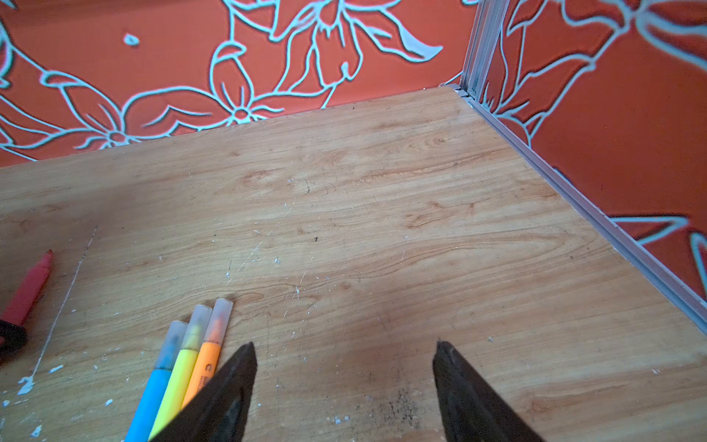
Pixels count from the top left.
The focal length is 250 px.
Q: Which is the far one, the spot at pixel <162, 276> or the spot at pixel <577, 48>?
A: the spot at pixel <577, 48>
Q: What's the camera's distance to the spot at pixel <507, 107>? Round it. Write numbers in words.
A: forty-five centimetres
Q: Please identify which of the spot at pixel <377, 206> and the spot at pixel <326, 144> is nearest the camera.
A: the spot at pixel <377, 206>
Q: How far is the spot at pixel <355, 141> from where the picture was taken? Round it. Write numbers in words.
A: thirty-nine centimetres
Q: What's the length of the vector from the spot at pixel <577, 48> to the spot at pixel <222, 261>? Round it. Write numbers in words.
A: fifty centimetres
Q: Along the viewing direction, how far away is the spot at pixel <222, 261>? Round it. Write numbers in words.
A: twenty-seven centimetres
